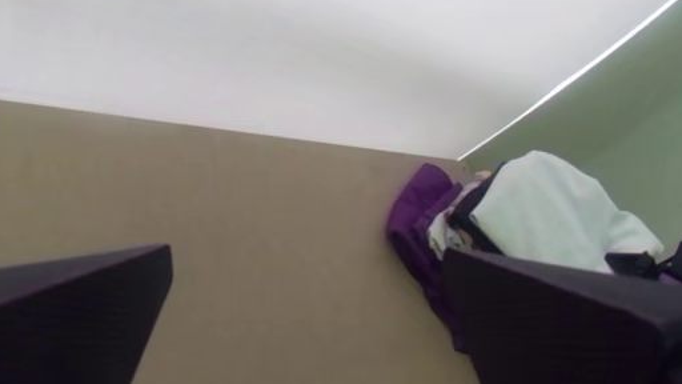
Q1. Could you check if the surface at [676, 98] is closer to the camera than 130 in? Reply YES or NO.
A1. YES

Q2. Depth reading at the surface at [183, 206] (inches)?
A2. 18.8

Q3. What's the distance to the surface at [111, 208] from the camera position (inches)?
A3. 16.5

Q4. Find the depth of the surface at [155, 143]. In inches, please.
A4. 19.3

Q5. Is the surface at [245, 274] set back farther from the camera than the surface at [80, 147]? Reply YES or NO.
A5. YES

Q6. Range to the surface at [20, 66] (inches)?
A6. 18.6

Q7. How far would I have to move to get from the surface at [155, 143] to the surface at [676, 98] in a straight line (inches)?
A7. 75.7

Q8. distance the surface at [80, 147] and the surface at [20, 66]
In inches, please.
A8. 7.5

